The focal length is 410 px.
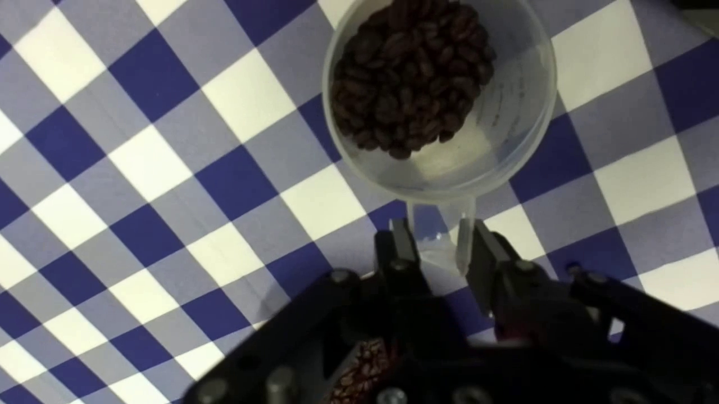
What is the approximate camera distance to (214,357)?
1.122 ft

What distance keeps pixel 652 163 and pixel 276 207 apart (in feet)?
0.743

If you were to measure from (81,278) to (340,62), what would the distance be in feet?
0.929

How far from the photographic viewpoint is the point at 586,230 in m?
0.255

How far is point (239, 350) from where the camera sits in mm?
94

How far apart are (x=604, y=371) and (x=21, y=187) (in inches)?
14.22

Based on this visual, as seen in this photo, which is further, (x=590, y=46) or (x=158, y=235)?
(x=158, y=235)

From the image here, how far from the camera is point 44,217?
30.2cm

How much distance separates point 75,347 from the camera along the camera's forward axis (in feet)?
1.178

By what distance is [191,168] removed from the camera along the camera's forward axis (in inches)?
10.63

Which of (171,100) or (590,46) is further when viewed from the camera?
(171,100)

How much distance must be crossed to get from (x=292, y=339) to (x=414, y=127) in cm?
11.0

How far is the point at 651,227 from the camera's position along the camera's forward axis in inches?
9.80

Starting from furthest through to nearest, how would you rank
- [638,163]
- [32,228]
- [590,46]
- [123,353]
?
[123,353], [32,228], [638,163], [590,46]

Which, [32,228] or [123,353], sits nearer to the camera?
[32,228]

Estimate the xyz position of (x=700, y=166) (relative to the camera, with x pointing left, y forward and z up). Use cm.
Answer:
(-19.0, 23.1, 2.0)

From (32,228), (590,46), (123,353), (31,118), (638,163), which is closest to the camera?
(590,46)

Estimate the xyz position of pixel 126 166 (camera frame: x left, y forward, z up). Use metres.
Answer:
(0.157, 0.276, 0.024)

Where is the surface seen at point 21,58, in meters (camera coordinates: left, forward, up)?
(0.208, 0.253, 0.088)

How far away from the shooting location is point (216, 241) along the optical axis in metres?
0.293

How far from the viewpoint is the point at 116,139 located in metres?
0.268

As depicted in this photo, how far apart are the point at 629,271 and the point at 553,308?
203mm

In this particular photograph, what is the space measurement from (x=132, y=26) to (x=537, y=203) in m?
0.259
